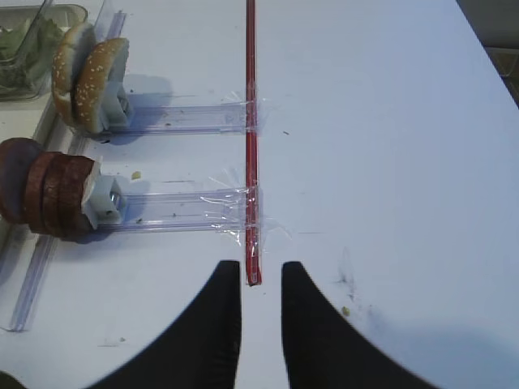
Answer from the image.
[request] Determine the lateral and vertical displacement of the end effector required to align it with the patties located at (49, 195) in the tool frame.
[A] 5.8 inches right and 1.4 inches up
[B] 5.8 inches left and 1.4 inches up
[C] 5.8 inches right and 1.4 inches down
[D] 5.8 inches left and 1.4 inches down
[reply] D
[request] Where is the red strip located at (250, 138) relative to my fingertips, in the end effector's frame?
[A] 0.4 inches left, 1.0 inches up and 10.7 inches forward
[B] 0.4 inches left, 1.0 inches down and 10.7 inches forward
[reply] B
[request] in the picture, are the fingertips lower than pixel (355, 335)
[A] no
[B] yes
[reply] A
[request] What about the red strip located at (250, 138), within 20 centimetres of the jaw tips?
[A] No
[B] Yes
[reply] A
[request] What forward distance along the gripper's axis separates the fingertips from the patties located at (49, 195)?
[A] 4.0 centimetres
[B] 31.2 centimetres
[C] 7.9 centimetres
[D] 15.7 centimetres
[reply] D
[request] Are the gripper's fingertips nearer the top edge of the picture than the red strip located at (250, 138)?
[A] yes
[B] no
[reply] B
